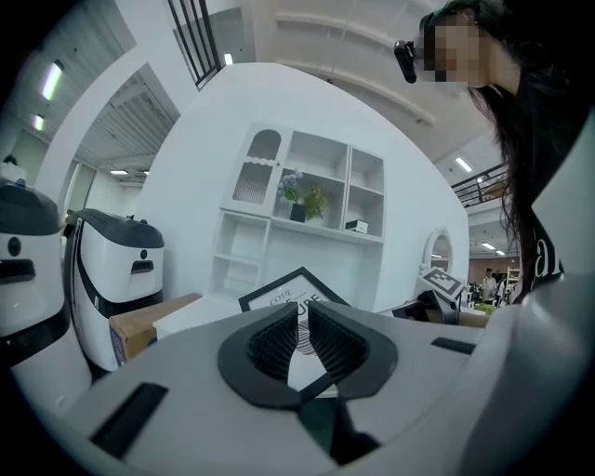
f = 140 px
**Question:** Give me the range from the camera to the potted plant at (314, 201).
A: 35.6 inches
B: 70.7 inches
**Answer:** A

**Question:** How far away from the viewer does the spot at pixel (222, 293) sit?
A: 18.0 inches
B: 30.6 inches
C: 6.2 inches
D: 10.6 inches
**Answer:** B

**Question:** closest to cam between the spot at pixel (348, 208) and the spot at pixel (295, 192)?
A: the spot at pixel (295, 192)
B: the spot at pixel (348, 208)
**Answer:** A

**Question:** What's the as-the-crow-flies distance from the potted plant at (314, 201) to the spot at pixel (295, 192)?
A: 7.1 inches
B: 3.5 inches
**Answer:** A

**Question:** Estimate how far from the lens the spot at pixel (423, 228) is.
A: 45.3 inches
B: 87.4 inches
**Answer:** A

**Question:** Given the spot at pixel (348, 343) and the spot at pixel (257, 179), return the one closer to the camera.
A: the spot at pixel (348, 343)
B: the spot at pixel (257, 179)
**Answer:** A

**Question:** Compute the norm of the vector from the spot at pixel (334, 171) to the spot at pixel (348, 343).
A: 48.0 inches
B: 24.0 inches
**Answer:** A

